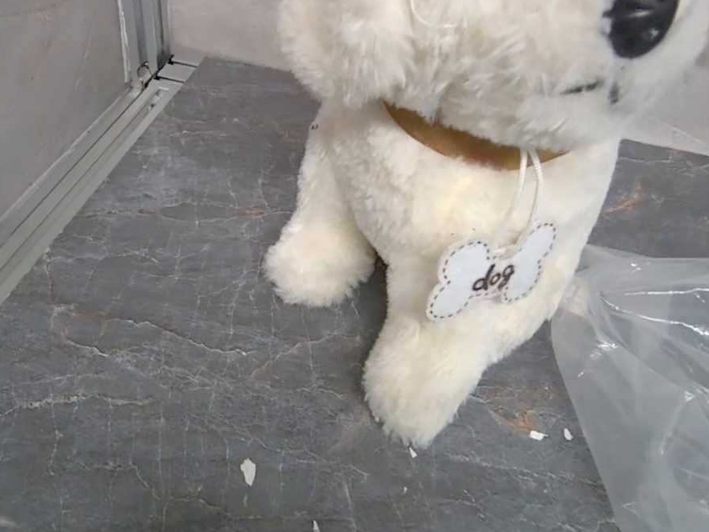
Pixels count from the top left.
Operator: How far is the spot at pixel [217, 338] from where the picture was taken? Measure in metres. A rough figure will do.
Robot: approximately 0.26 meters
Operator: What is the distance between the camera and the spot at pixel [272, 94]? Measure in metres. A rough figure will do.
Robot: approximately 0.44 meters
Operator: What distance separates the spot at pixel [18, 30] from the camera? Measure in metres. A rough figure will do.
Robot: approximately 0.34 meters
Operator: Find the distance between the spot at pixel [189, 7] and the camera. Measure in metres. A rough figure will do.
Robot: approximately 0.45 meters
